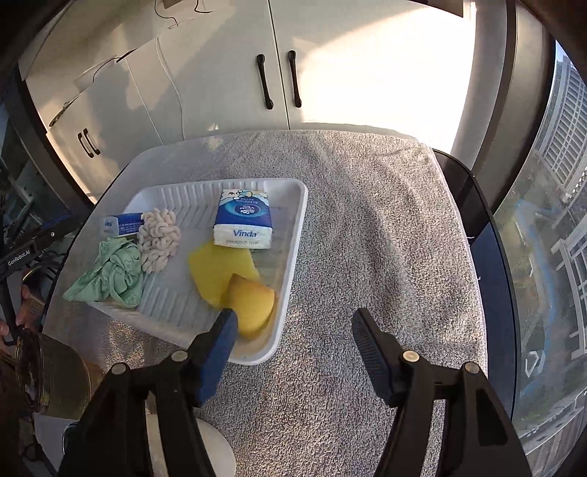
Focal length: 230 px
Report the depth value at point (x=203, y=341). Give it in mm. Roughly 85mm.
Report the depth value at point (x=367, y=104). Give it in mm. Roughly 369mm.
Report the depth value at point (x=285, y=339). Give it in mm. Roughly 185mm.
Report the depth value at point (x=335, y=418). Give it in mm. Roughly 143mm.
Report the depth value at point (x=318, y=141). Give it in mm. Roughly 347mm.
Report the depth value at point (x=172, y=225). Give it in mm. Roughly 241mm.
